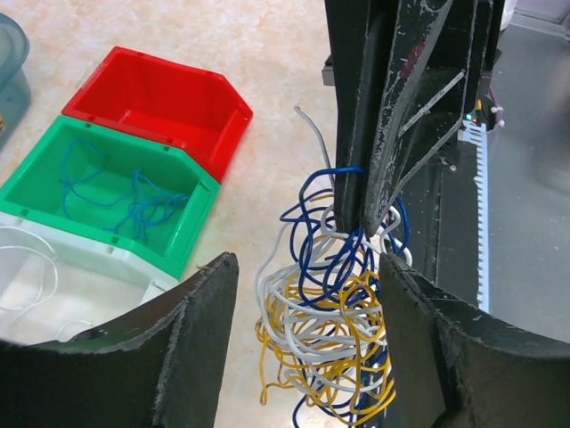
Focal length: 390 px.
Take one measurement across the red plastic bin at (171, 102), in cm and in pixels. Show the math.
Real span ≈ 18.3 cm
Opposite edges: (93, 73), (241, 137)
Apparent span = √((241 − 93)² + (137 − 73)²) = 161 px
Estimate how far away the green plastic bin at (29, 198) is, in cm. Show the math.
Real span ≈ 18.4 cm
Opposite edges: (28, 156), (203, 223)
Apparent span = √((203 − 28)² + (223 − 156)²) = 187 px
Depth = focal length × real span ÷ apparent span = 390 × 18.4 ÷ 187 = 38.4 cm
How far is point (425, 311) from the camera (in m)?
0.089
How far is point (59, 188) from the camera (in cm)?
42.7
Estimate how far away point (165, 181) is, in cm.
45.1
